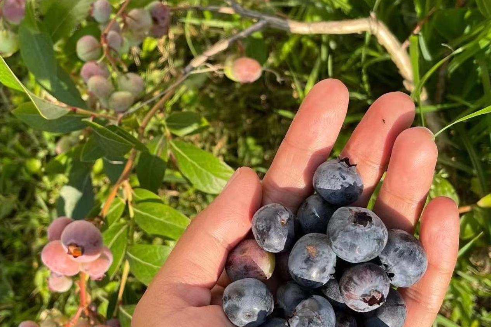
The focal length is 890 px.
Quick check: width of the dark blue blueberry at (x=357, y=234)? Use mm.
Approx. 18 mm.

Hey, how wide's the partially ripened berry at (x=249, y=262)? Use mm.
Approx. 15 mm.

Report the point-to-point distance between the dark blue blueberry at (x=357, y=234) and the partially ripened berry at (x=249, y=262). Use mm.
Approx. 36 mm.

